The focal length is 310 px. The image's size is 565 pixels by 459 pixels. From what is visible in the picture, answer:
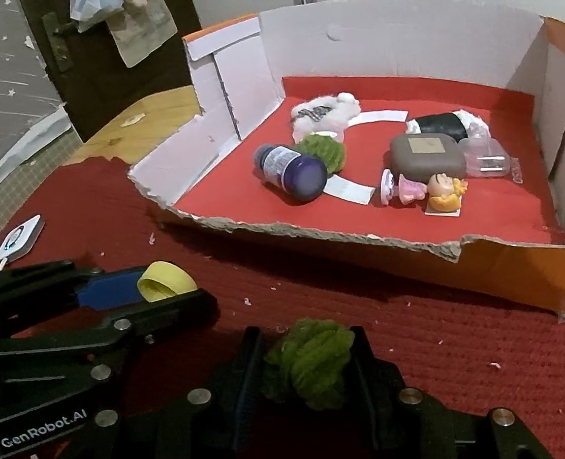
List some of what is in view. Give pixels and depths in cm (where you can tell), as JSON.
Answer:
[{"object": "small clear box", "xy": [487, 158]}, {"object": "green fuzzy ball", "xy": [307, 366], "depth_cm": 8.9}]

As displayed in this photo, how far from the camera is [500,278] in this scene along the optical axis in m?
0.10

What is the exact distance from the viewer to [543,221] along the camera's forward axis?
5.19 inches

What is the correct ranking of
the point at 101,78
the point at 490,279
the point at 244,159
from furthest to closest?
the point at 101,78 > the point at 244,159 > the point at 490,279

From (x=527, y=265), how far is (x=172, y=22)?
1598 millimetres

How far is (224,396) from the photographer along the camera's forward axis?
0.251 feet

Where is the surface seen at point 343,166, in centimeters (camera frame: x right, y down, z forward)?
(4.3, -4.5, 21.6)

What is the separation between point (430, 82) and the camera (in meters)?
0.24

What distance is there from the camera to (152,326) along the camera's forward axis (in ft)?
0.37

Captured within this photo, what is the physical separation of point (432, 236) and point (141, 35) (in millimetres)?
1406

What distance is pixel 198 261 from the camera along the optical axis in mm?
190

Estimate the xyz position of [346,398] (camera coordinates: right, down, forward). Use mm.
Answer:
(20, 55, 89)

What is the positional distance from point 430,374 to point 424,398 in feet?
0.16

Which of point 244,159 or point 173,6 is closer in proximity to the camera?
point 244,159

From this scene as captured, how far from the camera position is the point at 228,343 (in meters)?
0.14

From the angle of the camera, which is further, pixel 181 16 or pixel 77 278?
pixel 181 16

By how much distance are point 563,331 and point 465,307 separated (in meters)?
0.06

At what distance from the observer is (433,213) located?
162 millimetres
